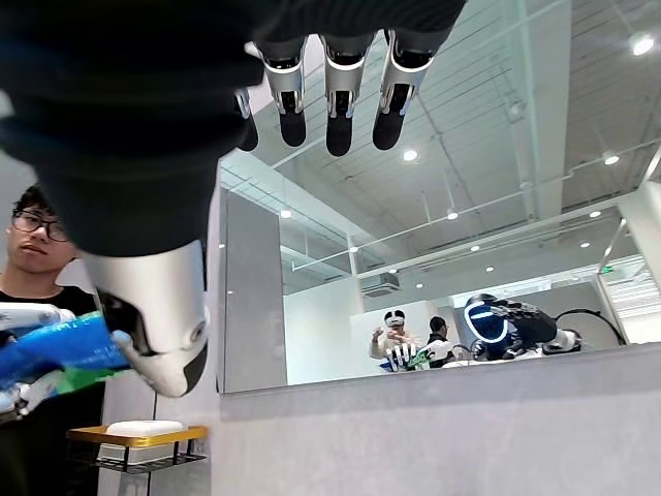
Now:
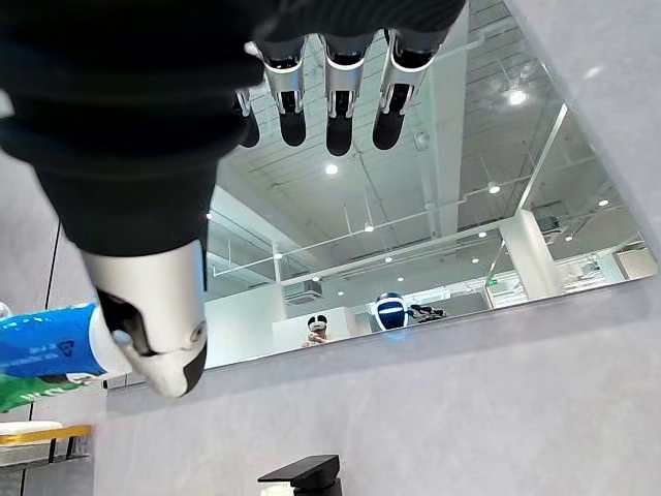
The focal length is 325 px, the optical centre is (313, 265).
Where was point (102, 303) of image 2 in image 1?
on the gripper
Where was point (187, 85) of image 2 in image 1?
on the gripper
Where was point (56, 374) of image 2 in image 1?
moved
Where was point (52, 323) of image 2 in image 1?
moved
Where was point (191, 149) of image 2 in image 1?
on the gripper
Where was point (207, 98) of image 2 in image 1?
on the gripper
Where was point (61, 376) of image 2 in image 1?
moved
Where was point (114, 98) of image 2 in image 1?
on the gripper
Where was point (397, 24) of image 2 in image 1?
on the gripper
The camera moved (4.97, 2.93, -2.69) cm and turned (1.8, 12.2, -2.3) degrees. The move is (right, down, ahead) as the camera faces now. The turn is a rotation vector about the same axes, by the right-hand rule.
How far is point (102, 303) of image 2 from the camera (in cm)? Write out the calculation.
Match in image 1: it moves with the camera, so can't triangulate
Depth by eye ≈ 6.2 cm
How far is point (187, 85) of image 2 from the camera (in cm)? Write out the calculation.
Match in image 1: it moves with the camera, so can't triangulate
Depth by eye ≈ 4.3 cm
